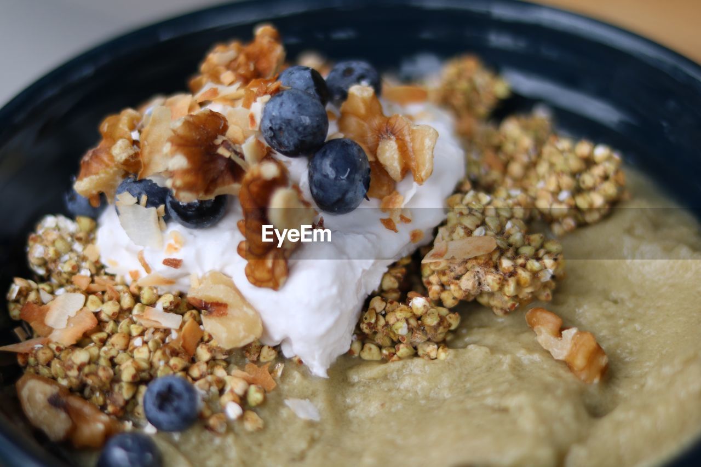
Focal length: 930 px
Where along the depth axis is the white yogurt dollop, counting from the camera in cm?
Answer:
18.8cm
width of the blueberry at x=339, y=176 in cm?
Answer:
1.2cm
What's the physical length of the coconut chip at x=460, y=249 in cm?
Answer:
1.6cm
If you stretched a string from the coconut chip at x=460, y=249 straight to the white yogurt dollop at x=315, y=264, how long would it be in cm?
Answer:
3.1cm
Sanity check: how long is the chopped walnut at x=254, y=222 really in cm?
Answer:
2.4cm
How long do you think the white yogurt dollop is in cm?
Answer:
7.0cm
Could you tell me how far apart the blueberry at x=339, y=176 and the chopped walnut at x=254, y=222 really are in cm?
Answer:
2.0cm
